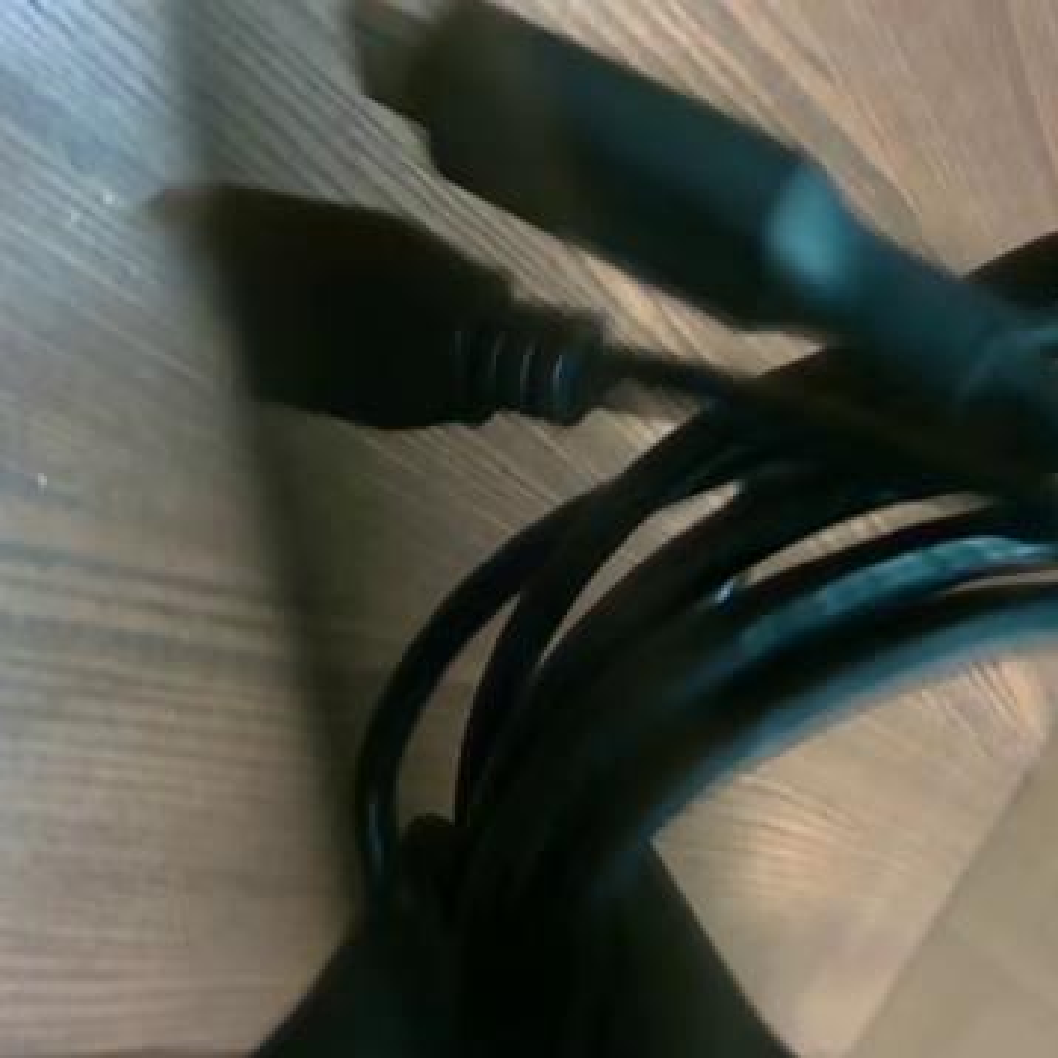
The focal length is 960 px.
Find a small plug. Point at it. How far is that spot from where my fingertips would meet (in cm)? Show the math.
Where the fingertips would meet: at (537, 872), depth ≈ 9.5 cm
Small plug: at (388, 341), depth ≈ 31.9 cm
Forward = object depth - fingertip depth = 31.9 - 9.5 = 22.4 cm
Right of the fingertips ≈ -5.2 cm
Down from the fingertips ≈ -9.7 cm
Total distance = √(forward² + right² + down²) = √(22.4² + (-5.2)² + (-9.7)²) = 25.0 cm
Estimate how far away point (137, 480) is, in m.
0.288
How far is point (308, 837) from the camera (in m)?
0.385
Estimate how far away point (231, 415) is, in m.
0.298
